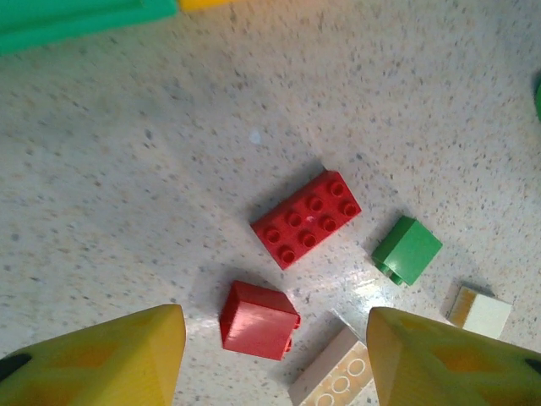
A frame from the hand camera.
What width must the gripper clear to close on the long red brick at x=306, y=217?
Roughly 35 mm.

Before I do anything, I need to know how wide the small red brick at x=258, y=320 is.
Roughly 47 mm.

Let me know the length of the long red brick at x=306, y=217.
Roughly 62 mm.

How far does the camera sit from the cream brick at x=333, y=383?
Roughly 223 mm.

